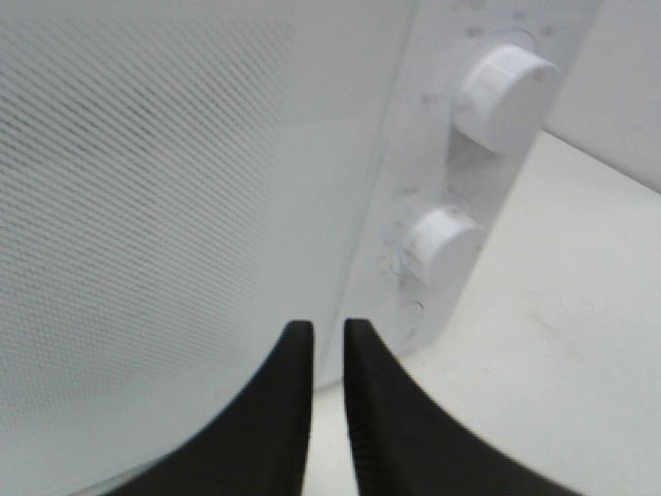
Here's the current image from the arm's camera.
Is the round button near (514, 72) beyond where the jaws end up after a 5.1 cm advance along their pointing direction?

Yep

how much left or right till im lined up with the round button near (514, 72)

66 mm right.

